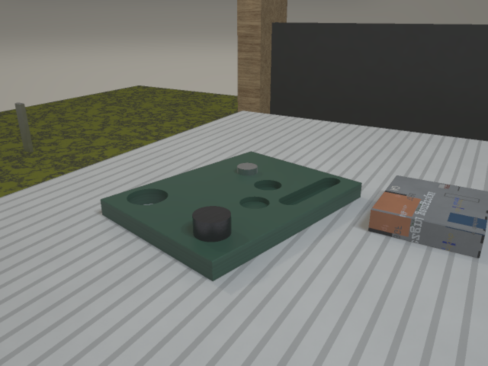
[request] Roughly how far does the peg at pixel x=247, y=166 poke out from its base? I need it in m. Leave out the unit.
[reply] 0.007
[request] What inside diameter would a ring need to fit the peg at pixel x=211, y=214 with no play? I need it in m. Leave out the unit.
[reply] 0.029
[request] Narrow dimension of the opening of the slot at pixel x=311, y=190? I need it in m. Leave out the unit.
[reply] 0.019
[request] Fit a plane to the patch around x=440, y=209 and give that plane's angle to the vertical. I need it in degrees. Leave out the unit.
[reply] 90
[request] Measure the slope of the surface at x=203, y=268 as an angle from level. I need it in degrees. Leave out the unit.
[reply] 90
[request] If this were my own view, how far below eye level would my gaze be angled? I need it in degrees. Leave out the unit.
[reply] 22
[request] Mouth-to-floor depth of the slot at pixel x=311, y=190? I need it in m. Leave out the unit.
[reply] 0.011
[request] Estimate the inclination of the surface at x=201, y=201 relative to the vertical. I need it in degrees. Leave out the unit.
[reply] 90
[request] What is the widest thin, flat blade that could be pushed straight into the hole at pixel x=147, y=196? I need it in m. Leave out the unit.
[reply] 0.037
